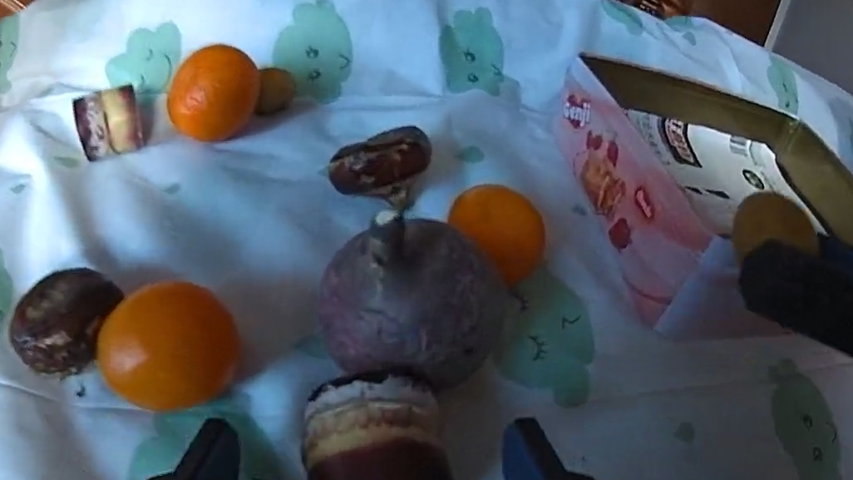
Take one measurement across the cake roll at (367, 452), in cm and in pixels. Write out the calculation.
True size ≈ 3.1 cm
Endpoints: (303, 463), (442, 440)
Apparent size = √((442 − 303)² + (463 − 440)²) = 141 px
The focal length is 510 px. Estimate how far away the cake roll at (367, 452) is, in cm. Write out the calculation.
Distance from the camera = focal length × true size ÷ apparent size = 510 × 3.1 ÷ 141 = 11.2 cm
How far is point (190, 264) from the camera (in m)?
0.171
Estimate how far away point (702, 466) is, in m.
0.132
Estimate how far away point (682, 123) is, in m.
0.264
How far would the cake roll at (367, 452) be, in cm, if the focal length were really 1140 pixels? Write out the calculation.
Distance from the camera = focal length × true size ÷ apparent size = 1140 × 3.1 ÷ 141 = 25.1 cm
